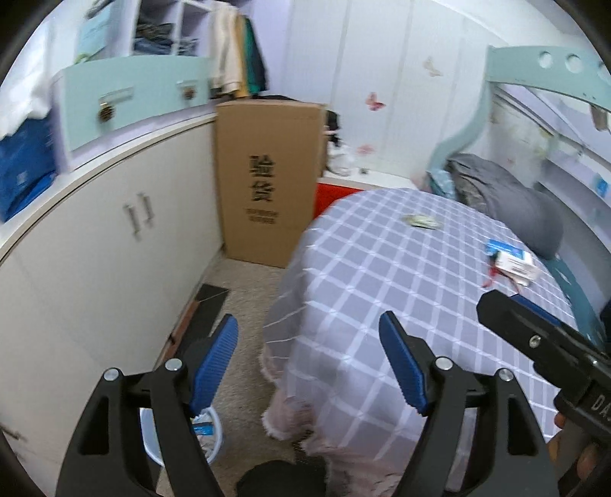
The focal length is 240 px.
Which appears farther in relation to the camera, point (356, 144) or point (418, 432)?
point (356, 144)

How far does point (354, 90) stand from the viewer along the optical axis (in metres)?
1.22

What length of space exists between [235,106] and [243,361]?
1002 mm

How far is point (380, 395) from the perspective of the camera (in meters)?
0.16

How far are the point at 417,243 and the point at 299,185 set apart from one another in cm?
72.7

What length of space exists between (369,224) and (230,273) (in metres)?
0.98

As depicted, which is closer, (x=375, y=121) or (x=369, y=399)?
(x=369, y=399)

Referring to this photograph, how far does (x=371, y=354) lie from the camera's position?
7.38 inches

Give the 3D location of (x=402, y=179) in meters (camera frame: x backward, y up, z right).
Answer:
(-1.499, 0.536, 0.673)

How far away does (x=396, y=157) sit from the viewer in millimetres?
1468

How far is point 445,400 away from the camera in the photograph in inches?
2.03

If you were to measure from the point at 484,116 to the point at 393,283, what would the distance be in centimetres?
175.5

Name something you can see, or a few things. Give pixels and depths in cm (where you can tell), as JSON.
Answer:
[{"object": "blue-and-white box", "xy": [512, 262]}, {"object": "tall cardboard box", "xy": [267, 183], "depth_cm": 97.3}, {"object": "long white cabinet", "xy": [95, 249]}, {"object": "flat greenish wrapper", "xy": [420, 221], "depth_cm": 37.1}, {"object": "pale blue bin", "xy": [214, 424]}, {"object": "red crate", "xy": [336, 195]}]

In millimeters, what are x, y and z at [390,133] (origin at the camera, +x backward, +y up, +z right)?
(-1364, 830, 567)

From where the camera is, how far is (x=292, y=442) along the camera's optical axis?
0.61 m

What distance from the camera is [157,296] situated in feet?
2.31

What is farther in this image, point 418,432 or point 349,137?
point 349,137

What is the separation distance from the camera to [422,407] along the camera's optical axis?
2.22 inches
